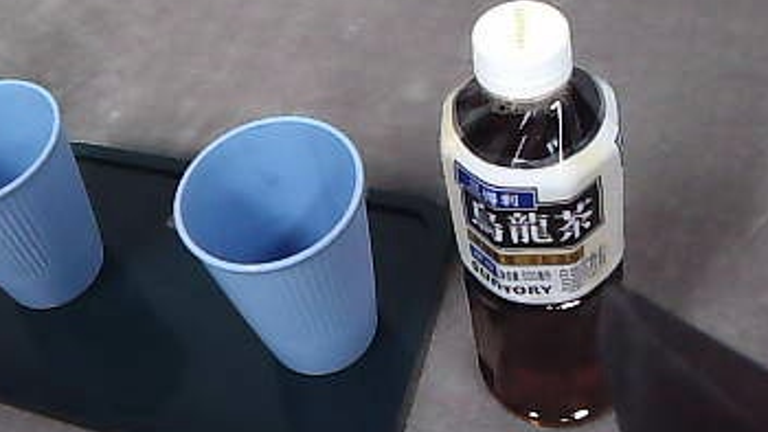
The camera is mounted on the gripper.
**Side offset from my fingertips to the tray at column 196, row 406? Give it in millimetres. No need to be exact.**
left: 40

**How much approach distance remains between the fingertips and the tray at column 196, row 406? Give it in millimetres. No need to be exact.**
281

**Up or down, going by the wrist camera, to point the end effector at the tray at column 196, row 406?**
down

